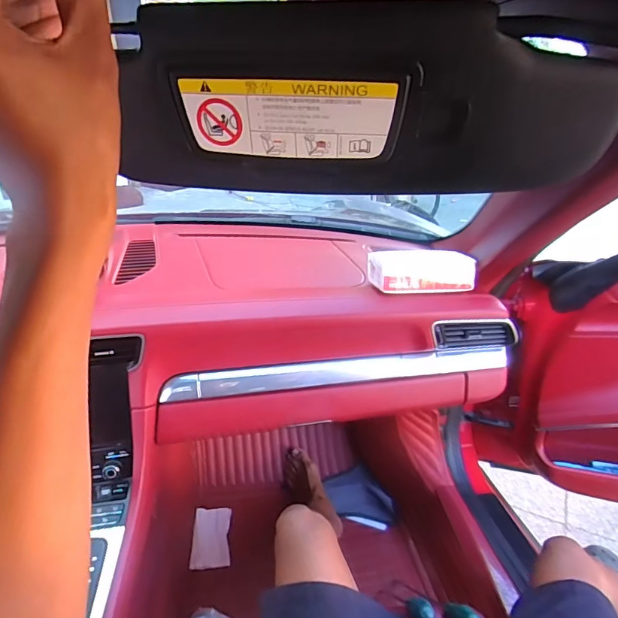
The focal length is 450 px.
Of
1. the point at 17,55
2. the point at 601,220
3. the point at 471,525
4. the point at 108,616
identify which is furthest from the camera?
the point at 601,220

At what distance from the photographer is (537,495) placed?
4.527 ft

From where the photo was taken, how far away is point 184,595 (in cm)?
87.6

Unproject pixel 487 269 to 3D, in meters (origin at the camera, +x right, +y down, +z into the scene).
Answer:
(0.261, -0.058, 0.658)

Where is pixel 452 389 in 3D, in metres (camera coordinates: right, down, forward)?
(0.232, 0.130, 0.725)

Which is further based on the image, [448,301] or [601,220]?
[601,220]

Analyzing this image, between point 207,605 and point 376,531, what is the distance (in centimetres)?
39.4

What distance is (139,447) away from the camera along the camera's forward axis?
641 mm

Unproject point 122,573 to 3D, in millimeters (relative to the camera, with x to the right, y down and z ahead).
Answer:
(-239, 338, 575)

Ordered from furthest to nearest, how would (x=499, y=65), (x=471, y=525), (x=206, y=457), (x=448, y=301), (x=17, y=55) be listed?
(x=206, y=457), (x=471, y=525), (x=448, y=301), (x=499, y=65), (x=17, y=55)

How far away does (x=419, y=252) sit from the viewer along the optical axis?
0.702m

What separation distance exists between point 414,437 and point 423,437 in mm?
20

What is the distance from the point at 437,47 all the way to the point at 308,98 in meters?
0.081

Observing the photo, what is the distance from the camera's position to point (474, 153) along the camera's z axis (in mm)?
296

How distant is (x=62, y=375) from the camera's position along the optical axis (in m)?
0.207

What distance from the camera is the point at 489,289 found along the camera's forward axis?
28.59 inches

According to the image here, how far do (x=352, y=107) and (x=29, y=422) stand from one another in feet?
0.819

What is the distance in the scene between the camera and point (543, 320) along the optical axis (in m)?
0.915

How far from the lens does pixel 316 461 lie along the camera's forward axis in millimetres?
1195

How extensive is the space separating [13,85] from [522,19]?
0.868 ft

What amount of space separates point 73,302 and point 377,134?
0.684 feet

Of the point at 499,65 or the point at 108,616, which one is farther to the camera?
the point at 108,616

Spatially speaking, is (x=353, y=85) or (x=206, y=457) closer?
(x=353, y=85)
